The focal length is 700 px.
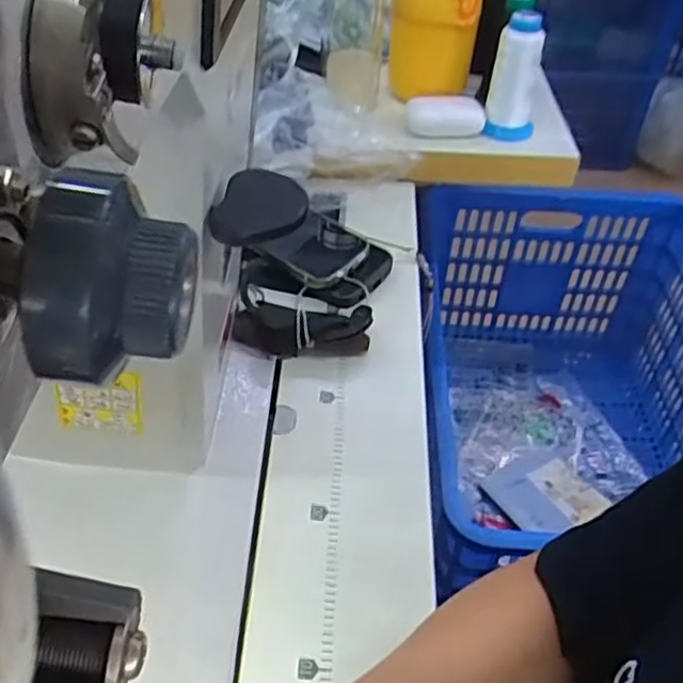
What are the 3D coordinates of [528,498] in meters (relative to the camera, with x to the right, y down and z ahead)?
(0.266, 0.224, 0.990)

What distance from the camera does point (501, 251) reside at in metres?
1.091

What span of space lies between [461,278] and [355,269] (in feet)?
1.823

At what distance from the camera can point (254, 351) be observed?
1.805ft

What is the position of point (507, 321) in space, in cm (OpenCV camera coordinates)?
(28.6, -3.4, 120.0)

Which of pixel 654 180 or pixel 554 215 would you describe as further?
pixel 654 180

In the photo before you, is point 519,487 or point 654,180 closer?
point 519,487

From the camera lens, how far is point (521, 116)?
0.743m

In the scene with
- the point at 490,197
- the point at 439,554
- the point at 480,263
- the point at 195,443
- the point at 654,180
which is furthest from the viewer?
the point at 654,180

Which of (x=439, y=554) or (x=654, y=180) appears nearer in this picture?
(x=439, y=554)

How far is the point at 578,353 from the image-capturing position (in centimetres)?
121.6

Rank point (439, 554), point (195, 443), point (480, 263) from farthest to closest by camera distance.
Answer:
1. point (480, 263)
2. point (439, 554)
3. point (195, 443)

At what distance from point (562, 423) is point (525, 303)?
0.211 m

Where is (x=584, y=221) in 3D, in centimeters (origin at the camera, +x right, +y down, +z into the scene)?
(37.0, -18.3, 106.1)

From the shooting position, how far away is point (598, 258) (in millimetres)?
1104

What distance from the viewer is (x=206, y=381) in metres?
0.480

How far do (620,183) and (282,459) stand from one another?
1989 millimetres

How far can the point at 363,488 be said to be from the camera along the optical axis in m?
0.479

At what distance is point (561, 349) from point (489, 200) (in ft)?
1.153

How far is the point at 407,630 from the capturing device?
1.375ft

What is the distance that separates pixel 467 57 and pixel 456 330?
0.519 meters

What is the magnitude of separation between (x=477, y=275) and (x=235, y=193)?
821 millimetres

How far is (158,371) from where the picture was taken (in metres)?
0.464
